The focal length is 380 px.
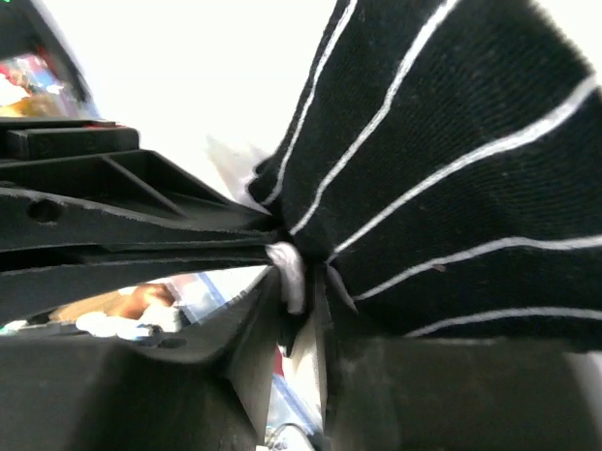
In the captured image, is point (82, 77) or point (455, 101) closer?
point (455, 101)

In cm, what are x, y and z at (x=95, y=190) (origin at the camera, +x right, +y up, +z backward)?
(-8.4, 1.4, -15.7)

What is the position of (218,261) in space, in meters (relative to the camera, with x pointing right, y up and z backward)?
(-0.031, -0.014, -0.144)

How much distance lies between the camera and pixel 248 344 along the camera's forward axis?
9.8cm

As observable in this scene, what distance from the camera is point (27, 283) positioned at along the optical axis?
0.12 m

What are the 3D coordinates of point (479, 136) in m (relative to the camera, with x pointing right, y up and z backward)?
(0.031, 0.016, -0.066)

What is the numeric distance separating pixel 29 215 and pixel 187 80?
0.09 m

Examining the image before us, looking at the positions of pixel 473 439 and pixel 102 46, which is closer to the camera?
pixel 473 439

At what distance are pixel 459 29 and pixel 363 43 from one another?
0.077 ft

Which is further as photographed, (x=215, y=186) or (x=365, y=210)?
(x=215, y=186)

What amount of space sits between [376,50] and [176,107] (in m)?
0.15

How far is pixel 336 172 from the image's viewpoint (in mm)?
105

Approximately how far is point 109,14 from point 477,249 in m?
0.23

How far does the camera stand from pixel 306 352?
0.14 meters

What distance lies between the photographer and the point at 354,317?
3.63 inches

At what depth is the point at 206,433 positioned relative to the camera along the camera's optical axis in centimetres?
6.8

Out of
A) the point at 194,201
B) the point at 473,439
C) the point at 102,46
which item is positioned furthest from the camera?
the point at 102,46

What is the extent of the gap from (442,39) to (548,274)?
0.05 metres

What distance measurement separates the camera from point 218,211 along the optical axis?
0.523 ft

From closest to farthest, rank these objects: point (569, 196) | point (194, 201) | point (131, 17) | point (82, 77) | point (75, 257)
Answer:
1. point (569, 196)
2. point (75, 257)
3. point (194, 201)
4. point (131, 17)
5. point (82, 77)

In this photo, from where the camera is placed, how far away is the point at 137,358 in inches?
1.66

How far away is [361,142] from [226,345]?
5.6cm

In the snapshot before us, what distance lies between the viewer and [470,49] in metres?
0.06
